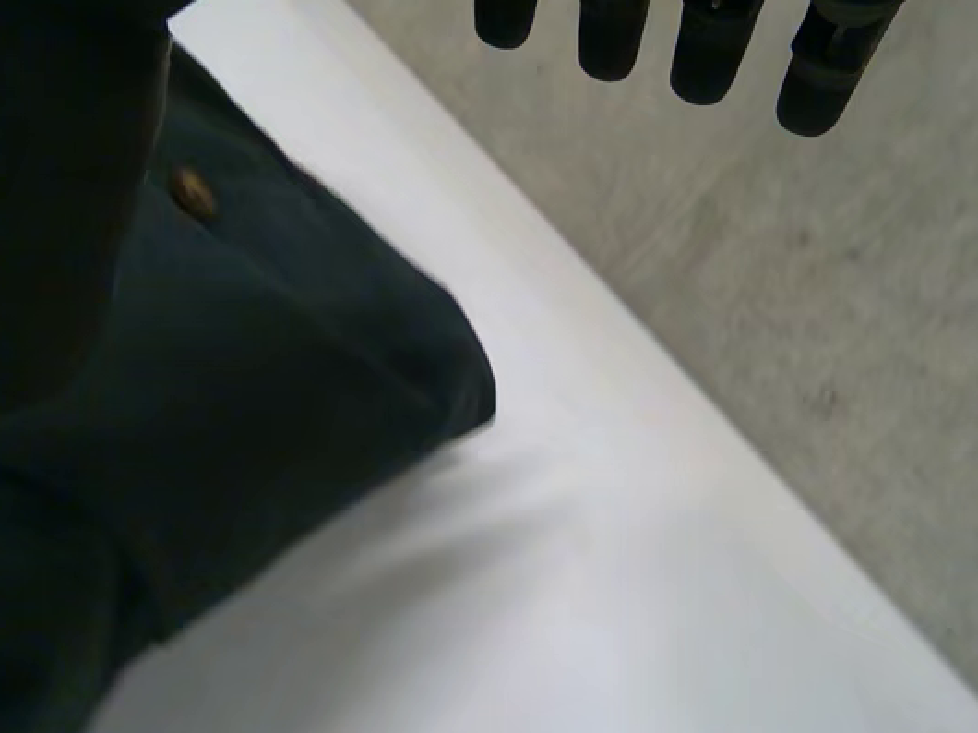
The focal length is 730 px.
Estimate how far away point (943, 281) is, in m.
0.550
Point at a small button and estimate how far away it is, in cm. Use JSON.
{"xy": [192, 194], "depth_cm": 20.8}
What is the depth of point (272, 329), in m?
0.181
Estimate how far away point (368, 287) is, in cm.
23.8
